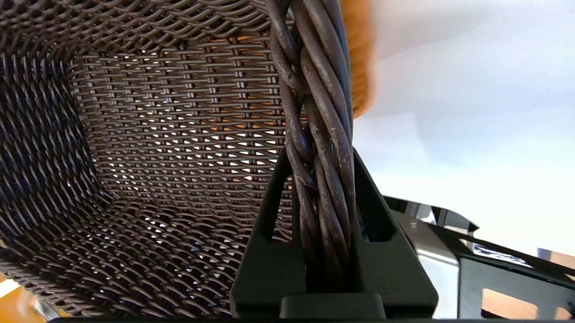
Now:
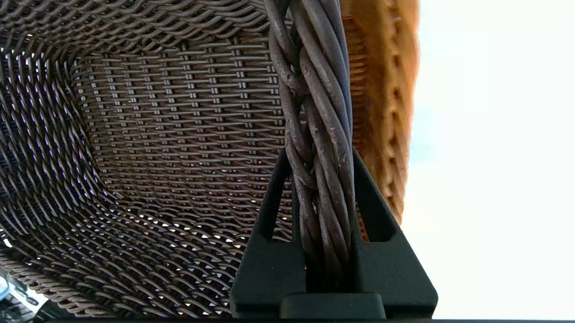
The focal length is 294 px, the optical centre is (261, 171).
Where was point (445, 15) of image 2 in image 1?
out of view
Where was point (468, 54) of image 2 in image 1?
out of view
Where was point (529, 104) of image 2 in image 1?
out of view
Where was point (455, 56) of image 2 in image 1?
out of view
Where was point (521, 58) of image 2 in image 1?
out of view
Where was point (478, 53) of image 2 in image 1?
out of view
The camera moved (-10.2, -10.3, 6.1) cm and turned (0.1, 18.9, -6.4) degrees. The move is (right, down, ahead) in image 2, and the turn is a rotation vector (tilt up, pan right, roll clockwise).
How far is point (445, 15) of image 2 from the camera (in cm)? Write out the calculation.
In image 1: out of view, so can't triangulate
Depth ≈ 25.6 cm
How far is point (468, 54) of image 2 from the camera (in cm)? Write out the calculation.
In image 1: out of view, so can't triangulate
Depth ≈ 26.4 cm
